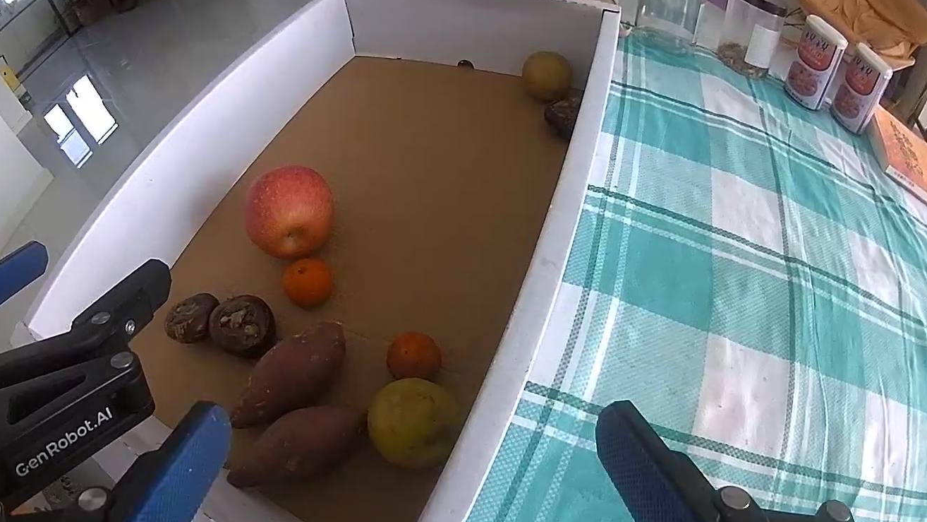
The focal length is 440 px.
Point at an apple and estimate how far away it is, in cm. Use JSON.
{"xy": [288, 210], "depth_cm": 27.7}
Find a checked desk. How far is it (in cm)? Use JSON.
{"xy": [758, 288], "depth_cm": 25.9}
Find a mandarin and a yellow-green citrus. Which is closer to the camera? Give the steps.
Mandarin: at (307, 281), depth ≈ 28.7 cm
Yellow-green citrus: at (413, 422), depth ≈ 21.1 cm
Comparison: 21.1 < 28.7
Answer: yellow-green citrus
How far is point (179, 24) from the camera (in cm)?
226.7
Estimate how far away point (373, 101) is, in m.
0.416
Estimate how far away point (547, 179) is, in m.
0.333
